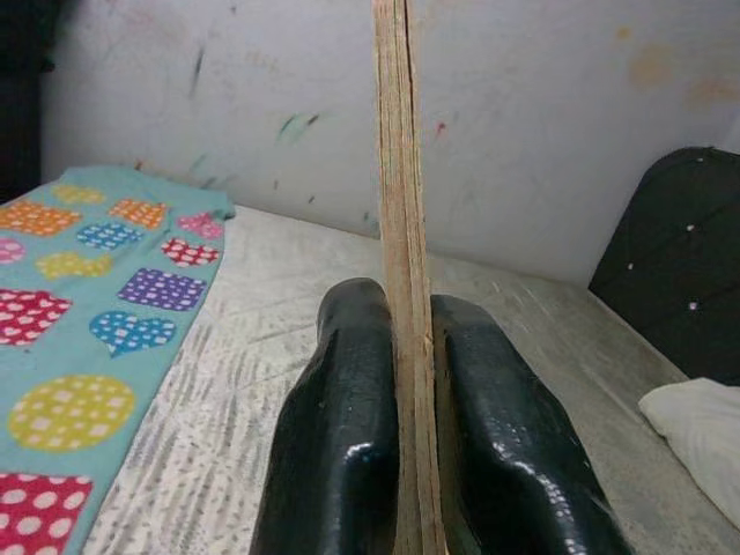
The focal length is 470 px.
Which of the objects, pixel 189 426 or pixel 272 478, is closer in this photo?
pixel 272 478

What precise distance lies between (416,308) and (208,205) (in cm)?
130.0

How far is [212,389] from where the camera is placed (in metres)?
0.68

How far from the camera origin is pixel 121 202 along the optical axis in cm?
114.2

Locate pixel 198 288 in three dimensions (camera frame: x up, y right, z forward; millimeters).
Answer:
(-24, -347, 912)

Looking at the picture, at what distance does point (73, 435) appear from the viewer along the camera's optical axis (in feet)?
1.78

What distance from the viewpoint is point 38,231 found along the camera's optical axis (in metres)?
0.92

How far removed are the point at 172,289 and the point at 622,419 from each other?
918 millimetres

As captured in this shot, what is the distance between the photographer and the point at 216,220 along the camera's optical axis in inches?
48.46

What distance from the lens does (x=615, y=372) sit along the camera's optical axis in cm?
111.9

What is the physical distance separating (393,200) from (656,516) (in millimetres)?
837

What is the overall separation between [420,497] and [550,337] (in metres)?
1.21

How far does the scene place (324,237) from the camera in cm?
136.0

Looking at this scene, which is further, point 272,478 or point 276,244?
point 276,244

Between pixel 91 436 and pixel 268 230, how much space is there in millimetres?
805

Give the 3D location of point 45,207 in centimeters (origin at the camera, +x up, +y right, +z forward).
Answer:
(14.9, -71.4, 100.6)

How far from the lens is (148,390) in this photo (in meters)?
0.64

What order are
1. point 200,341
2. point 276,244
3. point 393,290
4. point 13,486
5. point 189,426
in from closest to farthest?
point 393,290 < point 13,486 < point 189,426 < point 200,341 < point 276,244

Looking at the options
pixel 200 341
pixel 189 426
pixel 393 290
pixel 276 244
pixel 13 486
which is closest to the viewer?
pixel 393 290

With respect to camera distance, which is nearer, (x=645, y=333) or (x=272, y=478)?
(x=272, y=478)

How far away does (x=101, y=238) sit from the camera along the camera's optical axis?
3.168 feet

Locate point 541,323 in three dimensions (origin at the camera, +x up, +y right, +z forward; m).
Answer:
(-0.125, 0.443, 1.253)
